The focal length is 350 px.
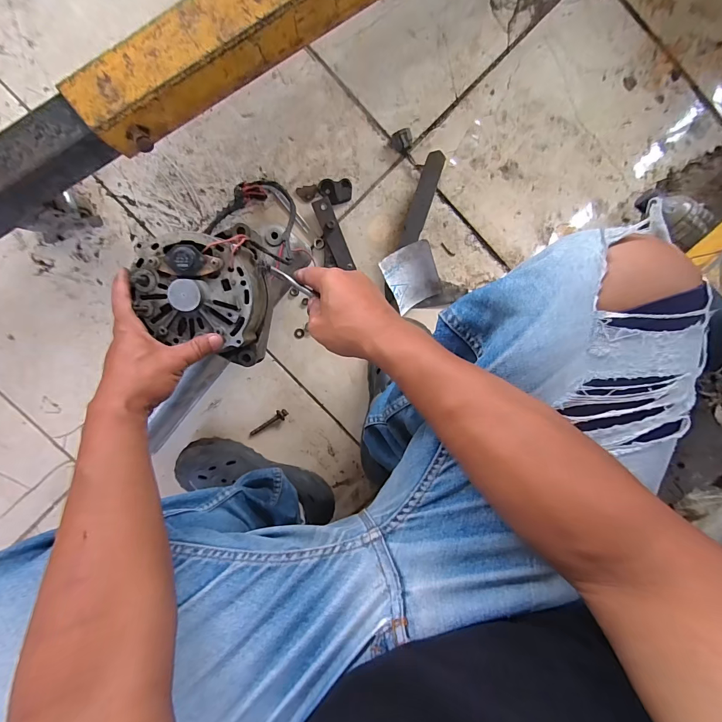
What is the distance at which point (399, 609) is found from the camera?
291 millimetres

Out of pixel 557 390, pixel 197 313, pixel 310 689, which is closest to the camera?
pixel 557 390

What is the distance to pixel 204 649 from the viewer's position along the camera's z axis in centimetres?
28.6

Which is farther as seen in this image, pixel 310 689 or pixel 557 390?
pixel 310 689

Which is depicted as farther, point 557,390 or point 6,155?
point 6,155

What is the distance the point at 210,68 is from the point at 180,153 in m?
0.196

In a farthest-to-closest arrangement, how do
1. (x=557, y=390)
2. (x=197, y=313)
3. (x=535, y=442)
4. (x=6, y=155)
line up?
(x=6, y=155), (x=197, y=313), (x=557, y=390), (x=535, y=442)

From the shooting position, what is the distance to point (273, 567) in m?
0.325

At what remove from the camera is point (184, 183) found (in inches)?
23.78

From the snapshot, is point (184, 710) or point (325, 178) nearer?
point (184, 710)

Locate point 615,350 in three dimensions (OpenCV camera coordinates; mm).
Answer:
(172, -7, 239)

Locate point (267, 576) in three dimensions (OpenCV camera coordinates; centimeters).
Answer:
(-8.4, 19.5, 32.0)

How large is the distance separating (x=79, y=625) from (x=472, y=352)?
0.346 metres

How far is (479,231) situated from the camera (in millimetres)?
612

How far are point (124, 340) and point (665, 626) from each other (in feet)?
1.444

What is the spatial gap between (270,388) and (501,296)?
1.508 feet

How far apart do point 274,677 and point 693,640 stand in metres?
0.289

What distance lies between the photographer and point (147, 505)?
287 mm

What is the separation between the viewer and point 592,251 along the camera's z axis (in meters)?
0.252

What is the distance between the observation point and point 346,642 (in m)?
0.301

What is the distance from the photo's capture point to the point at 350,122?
590 mm

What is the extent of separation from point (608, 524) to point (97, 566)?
32.5 centimetres

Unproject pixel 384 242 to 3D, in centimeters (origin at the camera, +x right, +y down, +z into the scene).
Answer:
(4.1, -20.6, 61.9)
